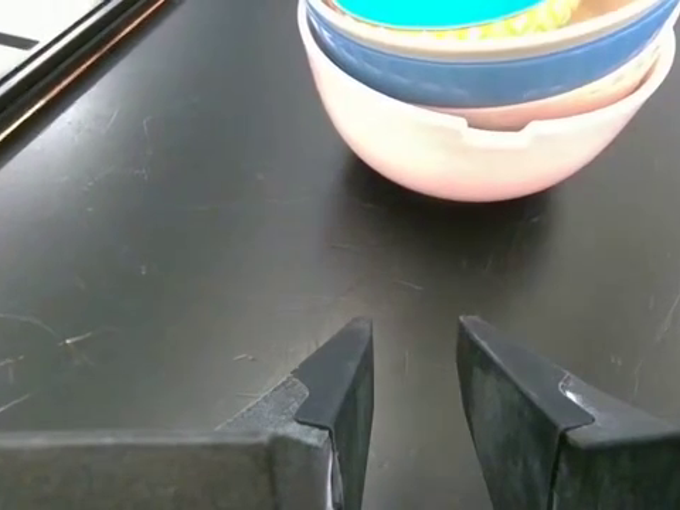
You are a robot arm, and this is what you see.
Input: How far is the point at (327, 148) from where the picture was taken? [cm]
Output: The depth is 31.4 cm.
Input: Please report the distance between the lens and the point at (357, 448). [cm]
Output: Somewhere near 7.9 cm.
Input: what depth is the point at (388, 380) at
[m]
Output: It's 0.217 m away.
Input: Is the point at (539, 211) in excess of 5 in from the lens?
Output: yep
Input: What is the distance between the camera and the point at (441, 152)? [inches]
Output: It's 7.4 in away.
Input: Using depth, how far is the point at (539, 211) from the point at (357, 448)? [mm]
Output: Estimated: 240 mm.
